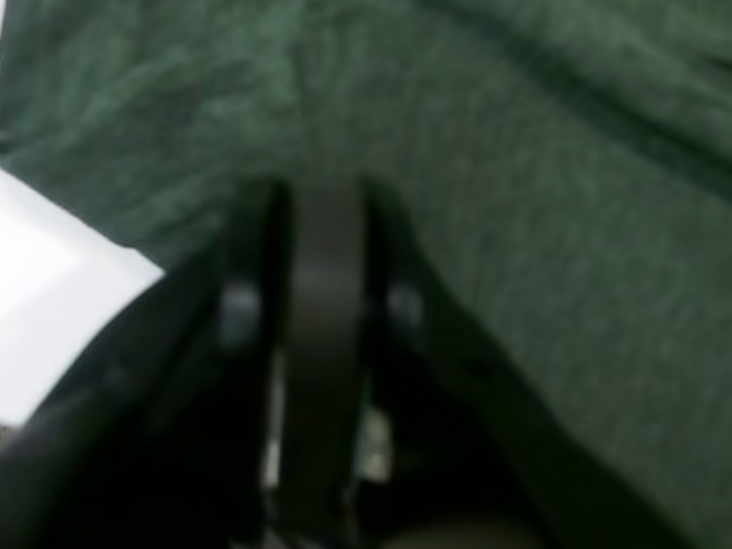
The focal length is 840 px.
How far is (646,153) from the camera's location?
0.17 meters

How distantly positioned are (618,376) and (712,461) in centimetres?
2.9

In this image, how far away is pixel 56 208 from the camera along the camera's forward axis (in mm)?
136

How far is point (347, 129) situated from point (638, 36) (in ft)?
0.20

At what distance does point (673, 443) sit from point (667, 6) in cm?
8.8

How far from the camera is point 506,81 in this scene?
6.38 inches

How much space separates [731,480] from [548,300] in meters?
0.06

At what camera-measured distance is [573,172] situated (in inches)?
6.59

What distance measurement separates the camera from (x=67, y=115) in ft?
0.44

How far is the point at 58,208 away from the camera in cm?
13.6

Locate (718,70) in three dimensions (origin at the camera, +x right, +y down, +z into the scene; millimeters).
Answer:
(72, -42, 177)

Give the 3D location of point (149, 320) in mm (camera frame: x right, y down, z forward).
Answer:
(-24, 5, 92)

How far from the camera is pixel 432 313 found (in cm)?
9.5

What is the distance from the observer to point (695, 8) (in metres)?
0.17

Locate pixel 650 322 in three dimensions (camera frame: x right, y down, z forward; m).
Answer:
(0.057, 0.010, 0.174)

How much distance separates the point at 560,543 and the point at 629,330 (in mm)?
113

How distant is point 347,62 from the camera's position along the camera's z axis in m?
0.15

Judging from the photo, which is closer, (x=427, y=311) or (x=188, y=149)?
(x=427, y=311)

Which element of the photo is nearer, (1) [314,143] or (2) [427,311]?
(2) [427,311]

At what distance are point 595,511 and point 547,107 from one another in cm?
11.0
